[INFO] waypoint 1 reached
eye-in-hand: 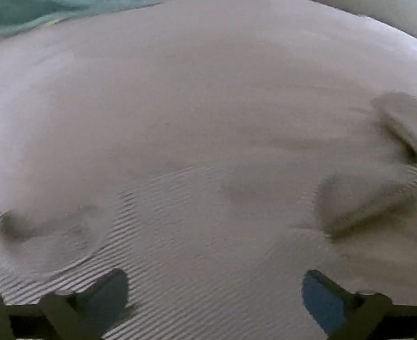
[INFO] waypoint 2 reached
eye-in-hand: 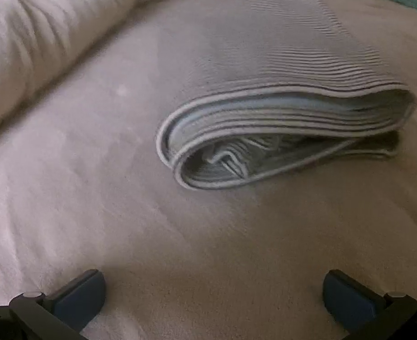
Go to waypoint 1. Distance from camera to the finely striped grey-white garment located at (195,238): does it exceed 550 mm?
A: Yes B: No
B: No
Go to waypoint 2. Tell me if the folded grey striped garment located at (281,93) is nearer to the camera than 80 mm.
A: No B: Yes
A: No
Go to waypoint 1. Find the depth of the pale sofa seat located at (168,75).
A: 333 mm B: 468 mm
B: 468 mm
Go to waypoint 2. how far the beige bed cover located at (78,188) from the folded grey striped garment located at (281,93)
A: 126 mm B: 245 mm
A: 126 mm
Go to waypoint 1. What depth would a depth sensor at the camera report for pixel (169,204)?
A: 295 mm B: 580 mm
A: 295 mm
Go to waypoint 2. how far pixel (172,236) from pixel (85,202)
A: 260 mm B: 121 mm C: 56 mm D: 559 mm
C: 56 mm
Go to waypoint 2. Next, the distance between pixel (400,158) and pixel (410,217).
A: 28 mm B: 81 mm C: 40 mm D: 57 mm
D: 57 mm
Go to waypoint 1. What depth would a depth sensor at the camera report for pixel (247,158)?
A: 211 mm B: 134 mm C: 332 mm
C: 332 mm
